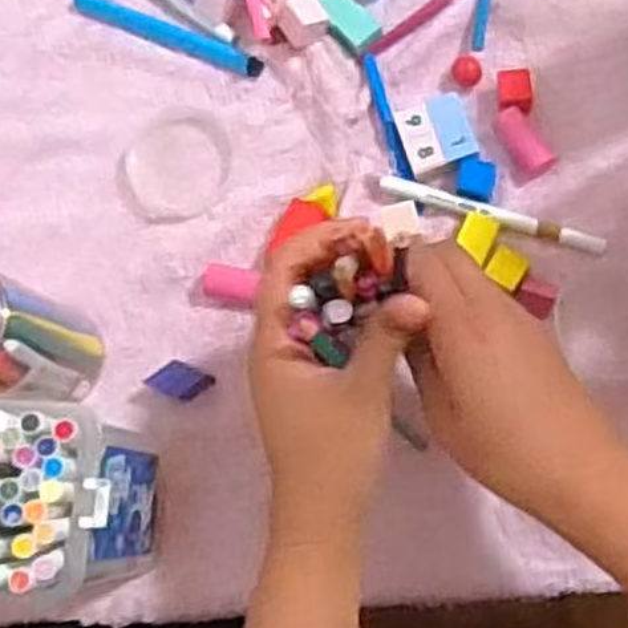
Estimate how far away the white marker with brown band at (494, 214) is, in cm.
55.6
